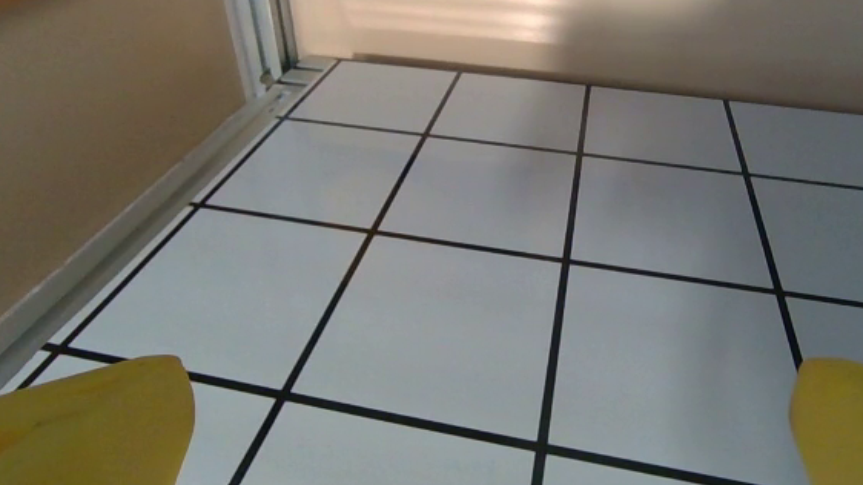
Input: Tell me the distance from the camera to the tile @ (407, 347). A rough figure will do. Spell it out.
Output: twenty-five centimetres
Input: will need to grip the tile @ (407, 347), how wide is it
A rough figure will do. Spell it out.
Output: nine centimetres
